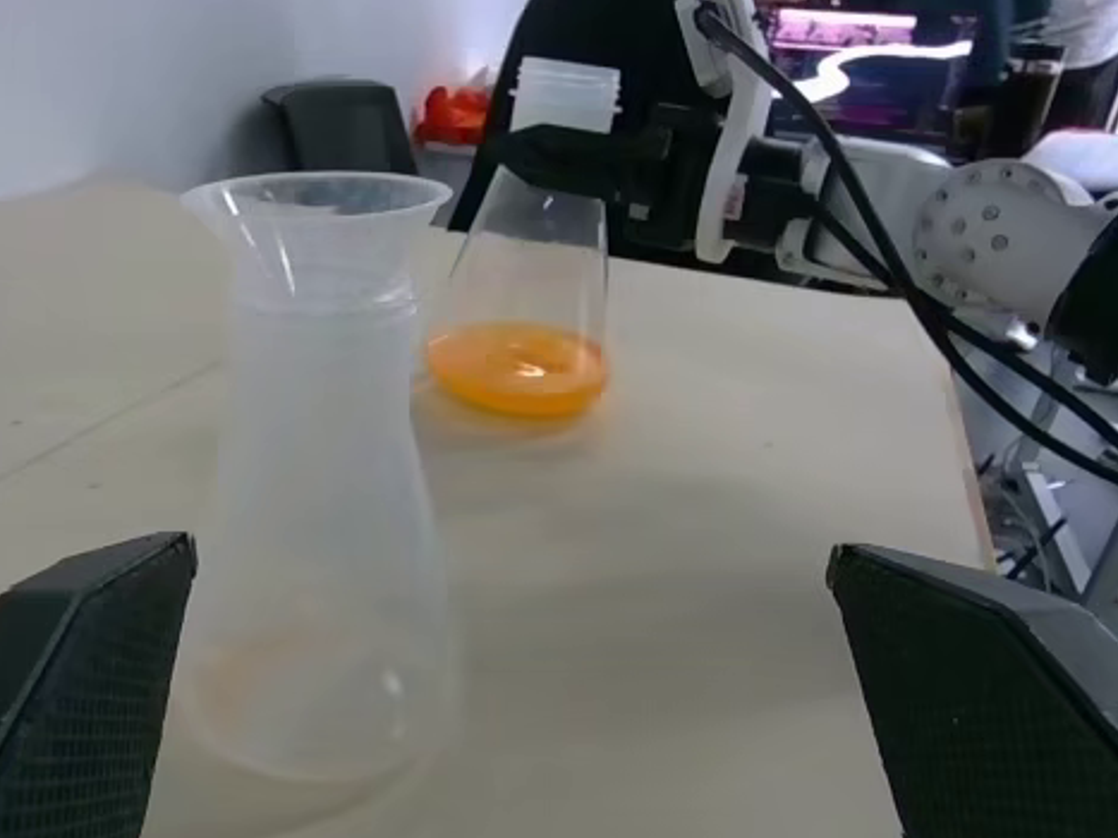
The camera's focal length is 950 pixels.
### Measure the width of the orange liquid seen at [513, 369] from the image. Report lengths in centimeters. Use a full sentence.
The orange liquid seen at [513, 369] is roughly 4.2 cm across.

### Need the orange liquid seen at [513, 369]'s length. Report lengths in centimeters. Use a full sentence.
The longest measurement of the orange liquid seen at [513, 369] is around 8.3 cm.

